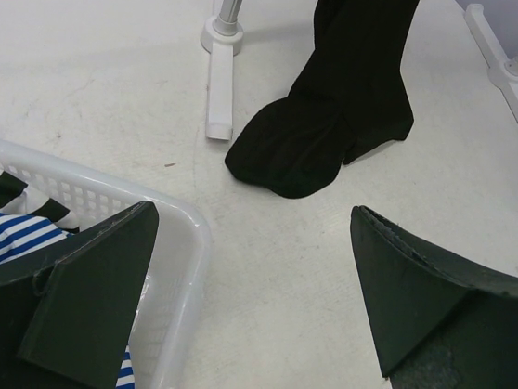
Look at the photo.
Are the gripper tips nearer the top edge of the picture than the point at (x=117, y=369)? Yes.
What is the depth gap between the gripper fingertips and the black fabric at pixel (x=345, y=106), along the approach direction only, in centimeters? About 29.8 centimeters.
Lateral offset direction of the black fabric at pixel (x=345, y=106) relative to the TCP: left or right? It's right for the black fabric at pixel (x=345, y=106).
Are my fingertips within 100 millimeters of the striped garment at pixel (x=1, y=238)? No
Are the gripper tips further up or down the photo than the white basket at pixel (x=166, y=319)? The gripper tips are further up in the photo.
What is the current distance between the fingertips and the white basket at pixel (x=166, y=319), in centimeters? 15.8 centimeters, roughly.
